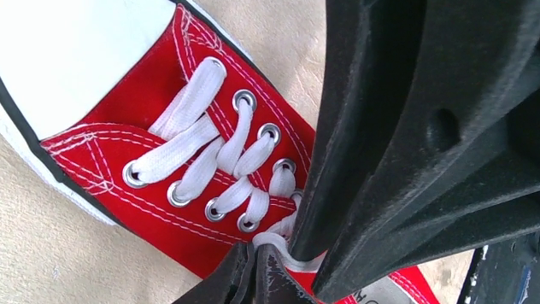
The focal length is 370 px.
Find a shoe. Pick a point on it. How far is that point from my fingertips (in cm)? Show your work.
Where the fingertips would meet: at (256, 250), depth ≈ 14.8 cm
Shoe: at (130, 101), depth ≈ 12.0 cm
Ahead = object depth − fingertip depth = 12.0 − 14.8 = -2.8 cm
Right of the fingertips ≈ -4.0 cm
Down from the fingertips ≈ -5.4 cm
Total distance = √(ahead² + right² + down²) = √((-2.8)² + (-4.0)² + (-5.4)²) = 7.3 cm
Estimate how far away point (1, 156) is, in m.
0.137
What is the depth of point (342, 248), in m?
0.106
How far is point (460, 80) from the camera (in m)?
0.063
